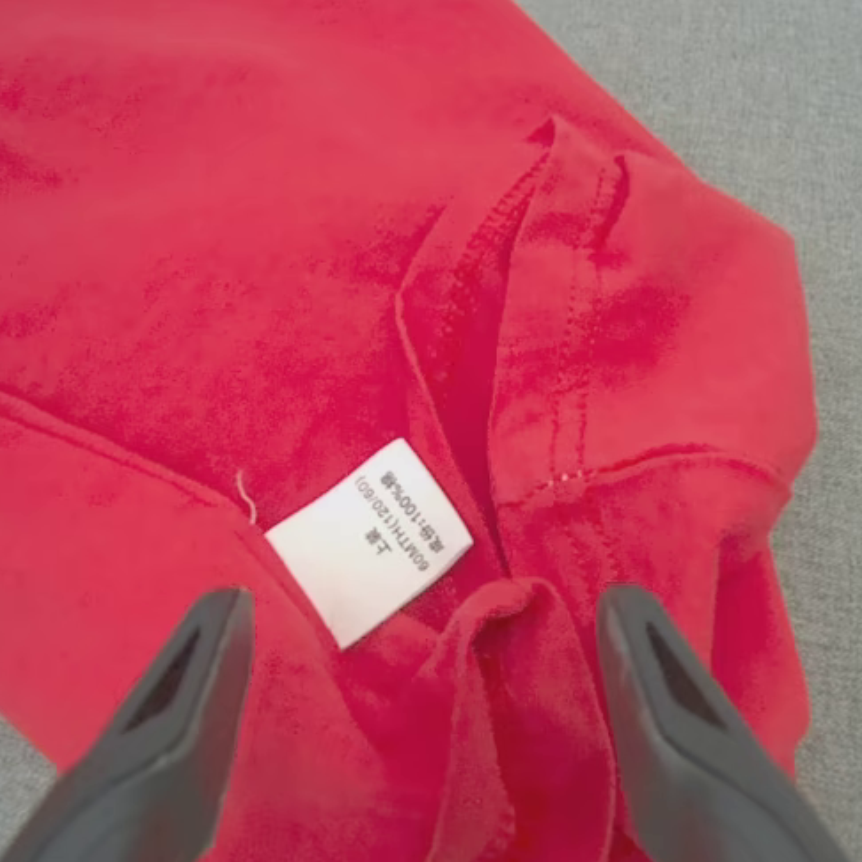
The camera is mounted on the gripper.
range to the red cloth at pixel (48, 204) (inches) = 7.5
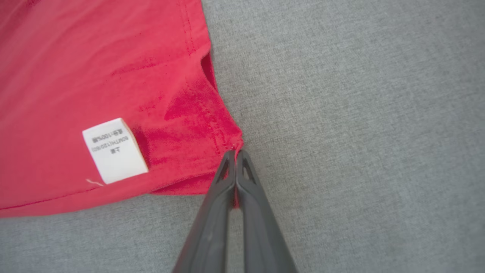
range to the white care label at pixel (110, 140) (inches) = 3.8
